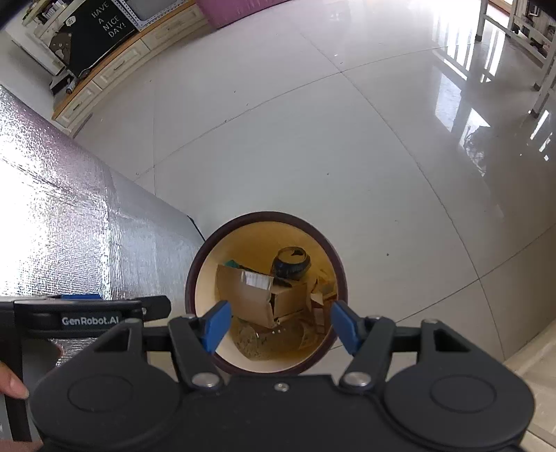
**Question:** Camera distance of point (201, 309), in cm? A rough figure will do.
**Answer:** 39cm

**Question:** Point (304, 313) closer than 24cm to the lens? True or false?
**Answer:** false

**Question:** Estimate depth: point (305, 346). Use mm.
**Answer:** 416mm

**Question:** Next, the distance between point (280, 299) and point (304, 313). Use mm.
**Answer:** 79mm

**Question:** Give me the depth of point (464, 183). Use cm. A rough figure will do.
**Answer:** 54cm

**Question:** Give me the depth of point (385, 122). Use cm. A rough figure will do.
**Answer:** 65cm

